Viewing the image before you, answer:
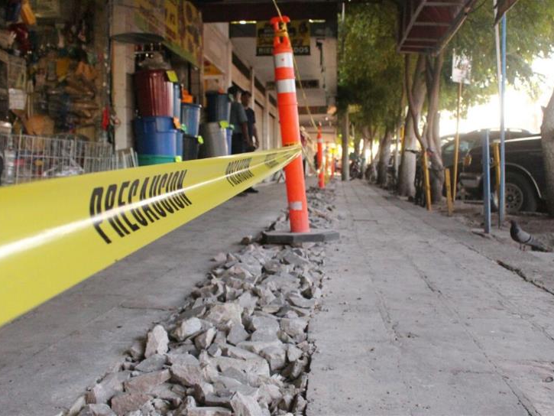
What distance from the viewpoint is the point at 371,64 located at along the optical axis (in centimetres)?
1635

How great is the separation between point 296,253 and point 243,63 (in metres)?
15.3

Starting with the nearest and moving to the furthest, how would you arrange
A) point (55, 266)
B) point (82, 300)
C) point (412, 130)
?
1. point (55, 266)
2. point (82, 300)
3. point (412, 130)

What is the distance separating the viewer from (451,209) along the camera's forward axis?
916cm

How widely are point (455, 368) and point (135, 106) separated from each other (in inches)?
289

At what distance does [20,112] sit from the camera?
752 centimetres

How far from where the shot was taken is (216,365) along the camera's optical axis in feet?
6.86

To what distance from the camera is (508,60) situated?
11.7 metres

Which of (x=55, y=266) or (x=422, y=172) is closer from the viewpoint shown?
(x=55, y=266)

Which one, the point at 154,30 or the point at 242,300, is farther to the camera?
the point at 154,30

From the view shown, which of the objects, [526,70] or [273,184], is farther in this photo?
[273,184]

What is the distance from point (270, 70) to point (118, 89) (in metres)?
13.5

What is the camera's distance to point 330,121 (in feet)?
146

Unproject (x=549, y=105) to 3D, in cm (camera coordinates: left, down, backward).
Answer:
(-432, -161, -808)

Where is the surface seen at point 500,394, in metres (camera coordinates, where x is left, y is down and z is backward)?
(-0.82, 0.68, -1.87)

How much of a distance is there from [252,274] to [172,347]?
1.22m

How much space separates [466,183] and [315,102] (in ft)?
74.0

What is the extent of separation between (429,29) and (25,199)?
8.79 metres

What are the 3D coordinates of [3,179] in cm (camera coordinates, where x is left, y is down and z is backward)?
(272, -29, -536)

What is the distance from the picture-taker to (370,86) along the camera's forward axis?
22260 mm

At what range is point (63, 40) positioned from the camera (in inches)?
313

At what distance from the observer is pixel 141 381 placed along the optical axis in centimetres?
192

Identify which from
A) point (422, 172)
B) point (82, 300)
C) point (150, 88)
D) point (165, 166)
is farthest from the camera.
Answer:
point (422, 172)
